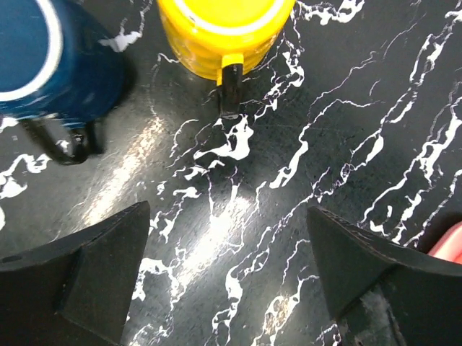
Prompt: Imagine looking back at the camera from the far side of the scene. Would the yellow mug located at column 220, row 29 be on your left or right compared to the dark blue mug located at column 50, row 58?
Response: Left

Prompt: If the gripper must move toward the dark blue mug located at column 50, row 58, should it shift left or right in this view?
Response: Left

